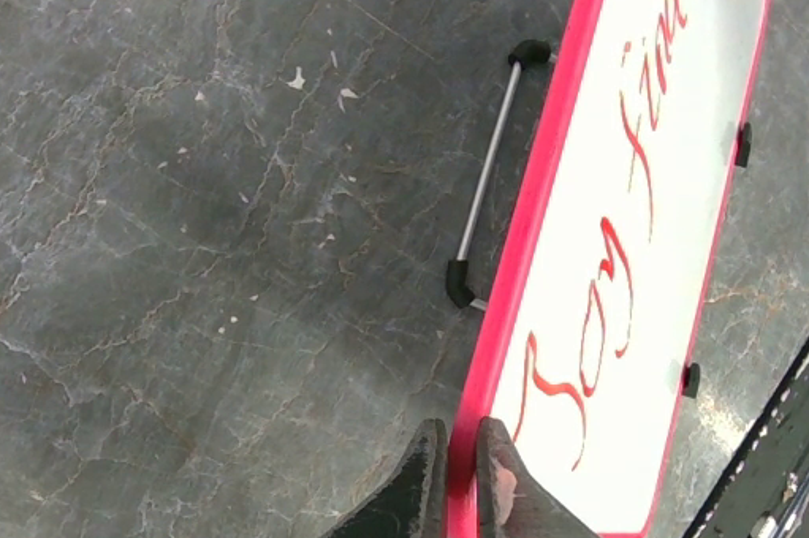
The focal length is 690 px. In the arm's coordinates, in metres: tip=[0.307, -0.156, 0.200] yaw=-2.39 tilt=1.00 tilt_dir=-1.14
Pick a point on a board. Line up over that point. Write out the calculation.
Board: at (588, 329)
Spot straight below the gripper: (288, 405)
Offset right in the picture ≈ 0.056 m
Offset up in the picture ≈ 0.027 m
Picture right, in the arm's axes = (cos(yaw), sin(yaw)) = (cos(-2.39), sin(-2.39)) = (-0.731, -0.683)
Picture up, in the arm's axes = (-sin(yaw), cos(yaw)) = (0.683, -0.731)
Move = offset right * picture right + offset up * picture up = 0.056 * (-0.731, -0.683) + 0.027 * (0.683, -0.731) = (-0.022, -0.058) m
Goal = tip + move = (0.307, -0.156) + (-0.022, -0.058) = (0.285, -0.214) m
Distance to move = sqrt((-0.022)^2 + (-0.058)^2) = 0.062 m
Already lined up (within 0.02 m)? 0.062 >= 0.02, so no
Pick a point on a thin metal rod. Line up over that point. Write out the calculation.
Thin metal rod: at (513, 78)
Spot straight below the gripper: (288, 405)
Offset right in the picture ≈ 0.121 m
Offset up in the picture ≈ 0.177 m
Picture right, in the arm's axes = (cos(yaw), sin(yaw)) = (cos(-2.39), sin(-2.39)) = (-0.731, -0.683)
Picture up, in the arm's axes = (-sin(yaw), cos(yaw)) = (0.683, -0.731)
Move = offset right * picture right + offset up * picture up = 0.121 * (-0.731, -0.683) + 0.177 * (0.683, -0.731) = (0.032, -0.212) m
Goal = tip + move = (0.307, -0.156) + (0.032, -0.212) = (0.339, -0.368) m
Distance to move = sqrt(0.032^2 + (-0.212)^2) = 0.214 m
Already lined up (within 0.02 m)? 0.214 >= 0.02, so no
